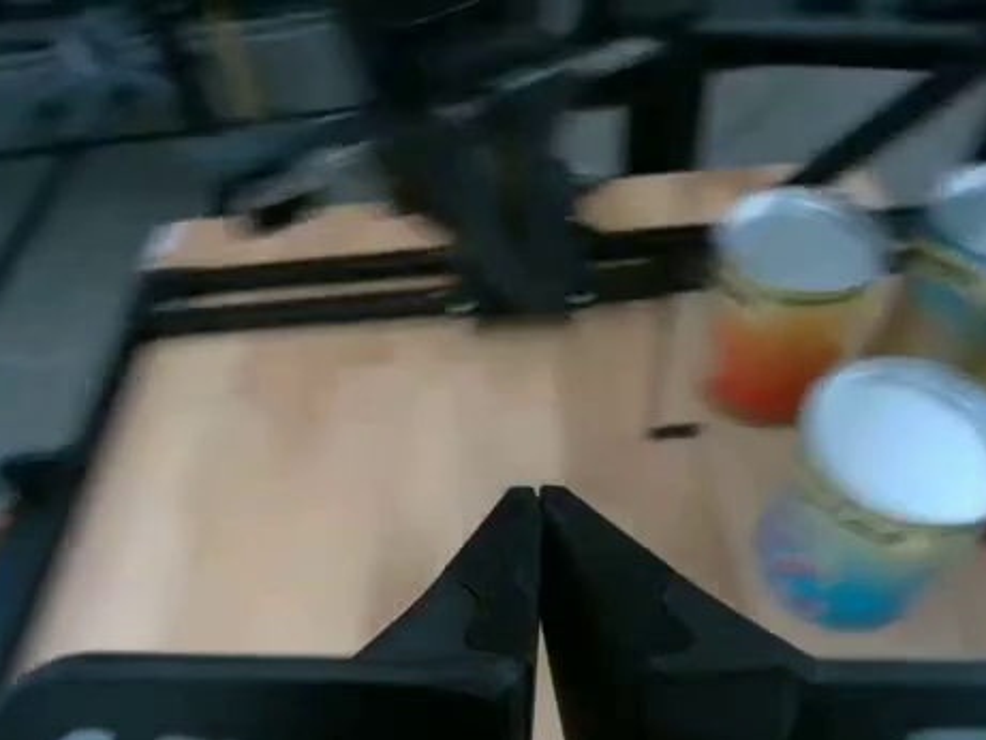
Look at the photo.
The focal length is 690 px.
Does the robot need to move its hand up or down, as its camera sees things, to point at the tomato can at column 800, row 244?
Answer:
up
What is the Euclidean distance from the gripper fingertips to the blue-labelled can at column 912, row 471, in centimetres? Digits only.
Answer:
18.3
Does reaching the tomato can at column 800, row 244 mean moving the hand left or right?
Answer:
right
Question for the scene: gripper goes 10 cm ahead in its facing direction — is the tomato can at column 800, row 244 still beyond it?
Answer:
Yes
